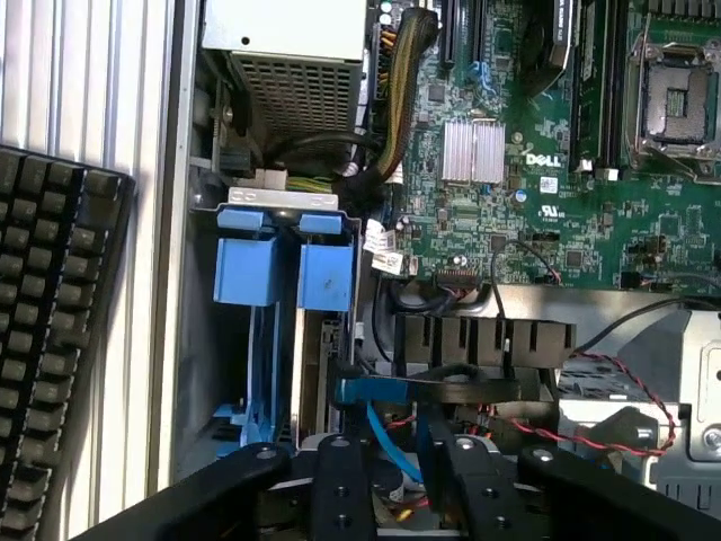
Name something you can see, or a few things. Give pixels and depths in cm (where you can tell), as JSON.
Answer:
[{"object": "blue cable", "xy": [385, 442]}, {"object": "black keyboard", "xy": [56, 337], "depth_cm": 30.1}, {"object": "disk", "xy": [379, 389]}]

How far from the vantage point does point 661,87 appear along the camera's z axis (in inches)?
13.02

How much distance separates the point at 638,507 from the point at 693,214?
1.113ft

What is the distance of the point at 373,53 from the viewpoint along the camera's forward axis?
28.8 centimetres

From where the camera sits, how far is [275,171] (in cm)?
23.4

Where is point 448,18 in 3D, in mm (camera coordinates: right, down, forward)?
(64, -186, 318)

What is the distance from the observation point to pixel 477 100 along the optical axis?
0.325m

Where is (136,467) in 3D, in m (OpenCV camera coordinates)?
(-0.173, 0.148, 0.340)

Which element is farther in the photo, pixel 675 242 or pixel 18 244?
pixel 675 242

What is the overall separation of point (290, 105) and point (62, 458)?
11.57 inches

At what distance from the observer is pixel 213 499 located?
0.084 m

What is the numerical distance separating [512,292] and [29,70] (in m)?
0.399

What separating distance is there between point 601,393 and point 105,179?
0.351 m

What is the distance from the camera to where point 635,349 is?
288 millimetres

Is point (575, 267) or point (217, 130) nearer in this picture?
point (217, 130)

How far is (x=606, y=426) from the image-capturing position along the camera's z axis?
0.212 m

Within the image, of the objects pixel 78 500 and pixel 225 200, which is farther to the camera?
pixel 78 500

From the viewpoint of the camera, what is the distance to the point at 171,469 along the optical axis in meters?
0.167
